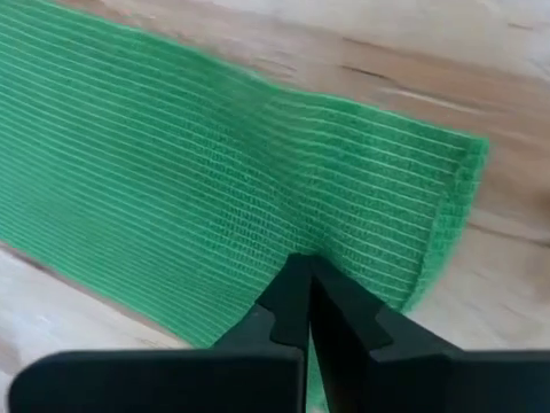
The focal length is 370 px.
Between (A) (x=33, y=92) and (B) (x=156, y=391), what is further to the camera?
(A) (x=33, y=92)

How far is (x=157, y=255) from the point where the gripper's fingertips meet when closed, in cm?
4.6

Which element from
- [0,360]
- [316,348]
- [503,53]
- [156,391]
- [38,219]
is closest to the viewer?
[156,391]

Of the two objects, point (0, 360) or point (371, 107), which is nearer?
point (371, 107)

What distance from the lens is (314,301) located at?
89 millimetres

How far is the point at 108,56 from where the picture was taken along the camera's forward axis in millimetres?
96

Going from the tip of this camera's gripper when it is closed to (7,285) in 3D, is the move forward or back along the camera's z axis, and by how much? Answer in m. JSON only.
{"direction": "forward", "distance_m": 0.029}

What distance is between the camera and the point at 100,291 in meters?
0.122

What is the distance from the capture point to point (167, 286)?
0.365 ft

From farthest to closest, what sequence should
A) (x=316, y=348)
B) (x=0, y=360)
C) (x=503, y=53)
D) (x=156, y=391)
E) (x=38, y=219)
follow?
(x=0, y=360)
(x=38, y=219)
(x=316, y=348)
(x=503, y=53)
(x=156, y=391)

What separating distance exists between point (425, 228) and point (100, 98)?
89 mm

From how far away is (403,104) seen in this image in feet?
0.240

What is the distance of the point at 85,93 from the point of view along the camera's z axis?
0.331ft

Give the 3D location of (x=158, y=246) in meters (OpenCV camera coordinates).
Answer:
(-0.034, 0.012, 0.108)

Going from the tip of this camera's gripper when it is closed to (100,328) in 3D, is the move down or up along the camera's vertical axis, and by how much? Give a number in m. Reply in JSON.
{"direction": "down", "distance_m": 0.024}

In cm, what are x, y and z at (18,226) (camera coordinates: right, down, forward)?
(-8.5, 0.7, 12.3)

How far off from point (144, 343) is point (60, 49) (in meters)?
0.093

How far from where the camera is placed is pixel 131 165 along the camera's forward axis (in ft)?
0.341

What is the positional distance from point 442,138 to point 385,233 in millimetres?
23

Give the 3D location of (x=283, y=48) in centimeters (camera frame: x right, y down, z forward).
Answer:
(0.2, -3.3, 7.8)

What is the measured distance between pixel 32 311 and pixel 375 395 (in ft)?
0.449

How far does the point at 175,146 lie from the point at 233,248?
0.102 feet

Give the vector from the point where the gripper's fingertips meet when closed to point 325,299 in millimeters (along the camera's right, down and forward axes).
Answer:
(0, 1, -28)

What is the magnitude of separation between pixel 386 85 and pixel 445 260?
40mm

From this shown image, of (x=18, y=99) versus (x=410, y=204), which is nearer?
(x=410, y=204)

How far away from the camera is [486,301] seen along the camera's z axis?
3.31 inches

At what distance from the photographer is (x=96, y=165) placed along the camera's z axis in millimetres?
107
